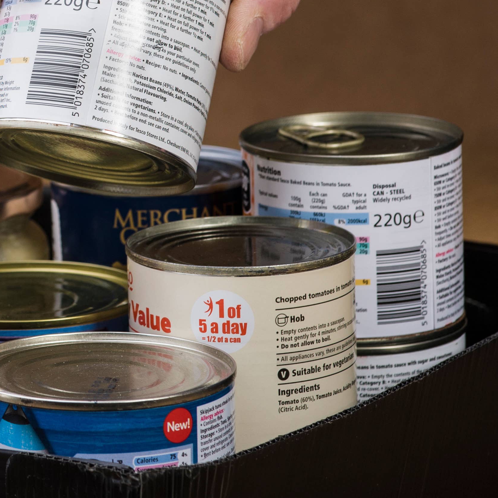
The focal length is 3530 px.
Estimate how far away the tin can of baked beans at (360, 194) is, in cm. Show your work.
Edge pixels: (359, 111), (360, 339)
Actual size ≈ 7.6 cm
Apparent size = √((360 − 359)² + (339 − 111)²) = 228 px
Distance = focal length × actual size ÷ apparent size = 3530 × 7.6 ÷ 228 = 117.7 cm
